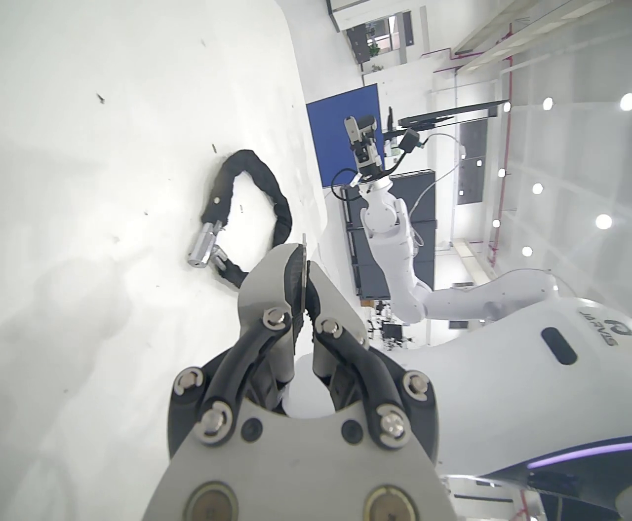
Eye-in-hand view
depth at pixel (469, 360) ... 37.7 cm
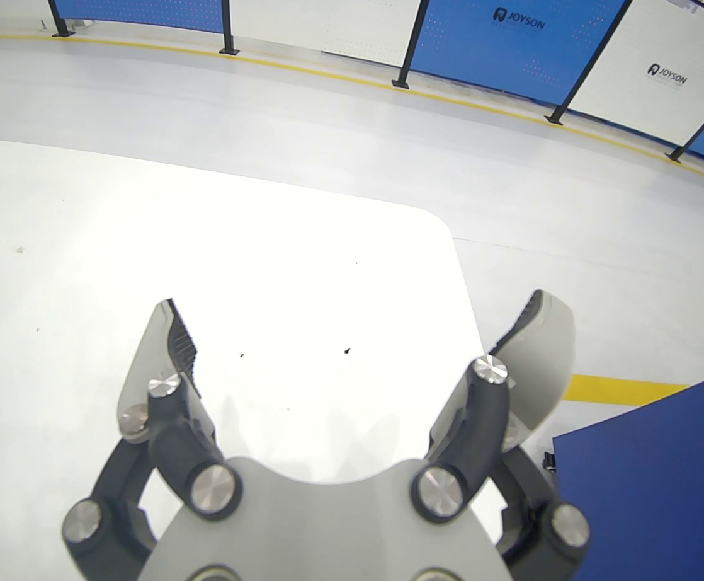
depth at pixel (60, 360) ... 21.9 cm
